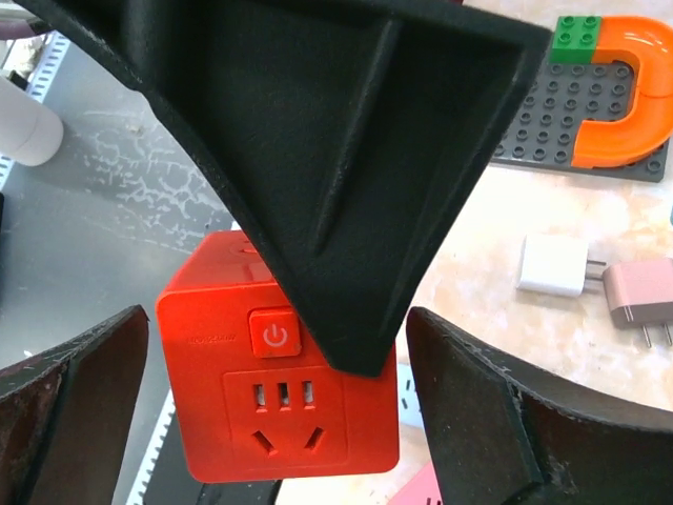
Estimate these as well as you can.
1. After a horizontal flip of the picture, would the white plug at column 553, row 253 sit further to the right or left than the red cube adapter at column 284, row 418?
a) left
b) right
a) left
2. Listing them left to right as the camera sees them, which should I name first, the white plug at column 553, row 253 or the red cube adapter at column 284, row 418?
a) the white plug
b) the red cube adapter
b) the red cube adapter
3. Towing the red cube adapter at column 284, row 418 and the white plug at column 553, row 253 away from the lens together, is the white plug at column 553, row 253 the trailing one?
a) yes
b) no
b) no
